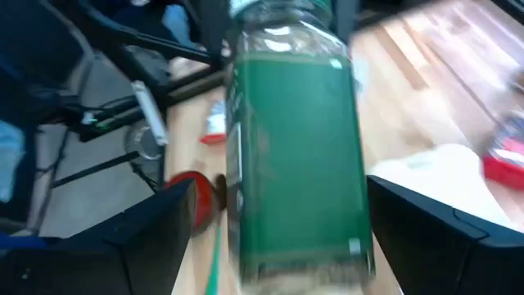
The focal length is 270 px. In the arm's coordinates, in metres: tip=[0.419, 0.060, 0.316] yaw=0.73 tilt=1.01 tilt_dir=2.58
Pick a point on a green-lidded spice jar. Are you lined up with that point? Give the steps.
Green-lidded spice jar: at (300, 242)
Going straight down, the gripper lands at: (286, 190)
Offset right in the picture ≈ 0.010 m
Offset up in the picture ≈ -0.026 m
Picture right, in the arm's axes = (cos(yaw), sin(yaw)) = (cos(0.73), sin(0.73)) = (0.745, 0.667)
Picture up, in the arm's axes = (-sin(yaw), cos(yaw)) = (-0.667, 0.745)
Move = offset right * picture right + offset up * picture up = 0.010 * (0.745, 0.667) + (-0.026) * (-0.667, 0.745) = (0.025, -0.013) m
Target = tip + move = (0.419, 0.060) + (0.025, -0.013) = (0.444, 0.047) m
Length of the move = sqrt(0.025^2 + (-0.013)^2) = 0.028 m
Lined up (within 0.02 m)? 0.028 >= 0.02, so no
